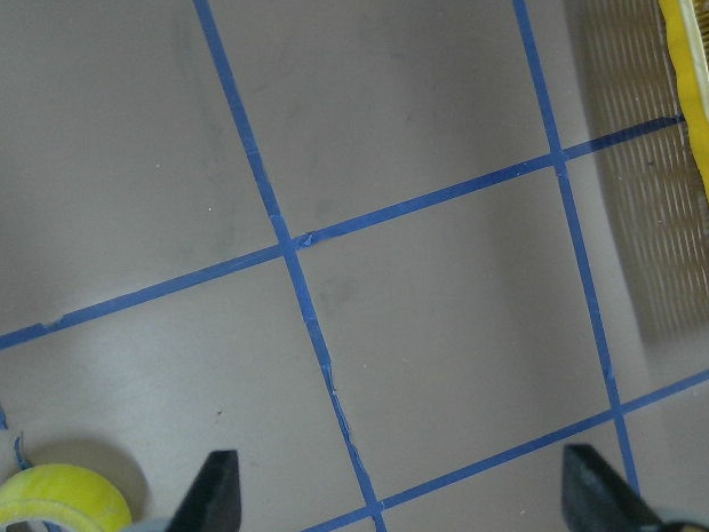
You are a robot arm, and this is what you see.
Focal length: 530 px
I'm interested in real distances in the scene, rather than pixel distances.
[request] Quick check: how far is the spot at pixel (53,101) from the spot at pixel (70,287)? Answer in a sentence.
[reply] It comes to 13.3 cm.
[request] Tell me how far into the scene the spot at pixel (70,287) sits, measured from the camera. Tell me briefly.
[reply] Estimated at 39.4 cm.
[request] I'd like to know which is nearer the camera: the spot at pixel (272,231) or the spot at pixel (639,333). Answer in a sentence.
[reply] It's the spot at pixel (272,231).
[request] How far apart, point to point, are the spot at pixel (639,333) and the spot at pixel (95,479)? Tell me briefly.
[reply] About 47.6 cm.
